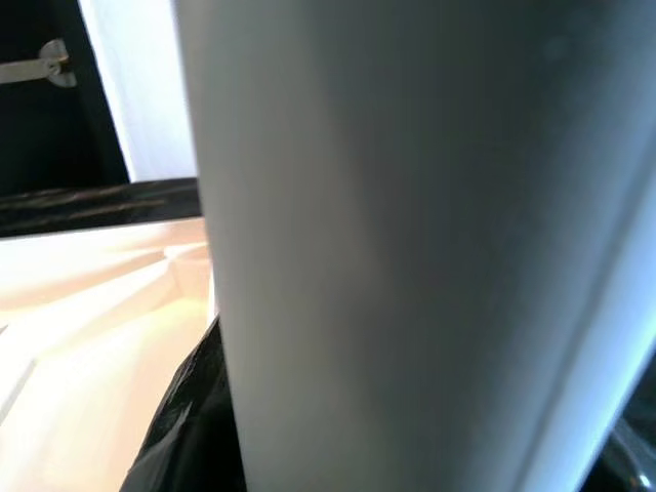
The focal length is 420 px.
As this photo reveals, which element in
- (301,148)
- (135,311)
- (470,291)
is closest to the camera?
(470,291)

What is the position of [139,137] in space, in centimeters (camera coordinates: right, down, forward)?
(-23.6, -12.8, 51.2)

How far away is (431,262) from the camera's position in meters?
0.061

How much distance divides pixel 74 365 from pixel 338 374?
24.0cm

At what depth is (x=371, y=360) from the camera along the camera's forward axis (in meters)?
0.066

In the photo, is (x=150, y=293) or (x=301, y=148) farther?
(x=150, y=293)

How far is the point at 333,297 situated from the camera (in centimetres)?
6.9

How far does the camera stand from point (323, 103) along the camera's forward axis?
0.210ft

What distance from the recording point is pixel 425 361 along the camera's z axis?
2.47 inches

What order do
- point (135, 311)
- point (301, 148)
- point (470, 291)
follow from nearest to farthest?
point (470, 291)
point (301, 148)
point (135, 311)

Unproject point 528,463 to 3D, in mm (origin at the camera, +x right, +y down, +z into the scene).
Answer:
(32, 36, 66)

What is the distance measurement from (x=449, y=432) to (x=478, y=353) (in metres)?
0.014

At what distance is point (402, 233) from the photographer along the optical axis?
63 millimetres

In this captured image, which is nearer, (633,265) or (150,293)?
(633,265)

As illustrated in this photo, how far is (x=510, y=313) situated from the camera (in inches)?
2.35

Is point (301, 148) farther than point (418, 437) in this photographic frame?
Yes

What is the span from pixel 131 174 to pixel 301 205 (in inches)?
20.58

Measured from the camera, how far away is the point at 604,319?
67 mm

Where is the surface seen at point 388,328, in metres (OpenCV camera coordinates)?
(0.009, 0.014, 0.065)

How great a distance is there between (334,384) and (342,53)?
54mm

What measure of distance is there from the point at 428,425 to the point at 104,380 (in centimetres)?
22.9

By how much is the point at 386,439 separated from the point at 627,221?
5.0cm

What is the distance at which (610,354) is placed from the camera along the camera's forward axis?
7.0 cm
